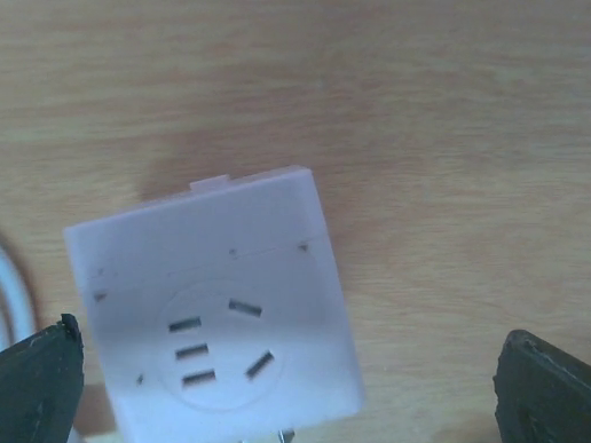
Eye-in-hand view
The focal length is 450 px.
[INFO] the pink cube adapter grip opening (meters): 0.057
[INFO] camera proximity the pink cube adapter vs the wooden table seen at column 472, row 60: pink cube adapter
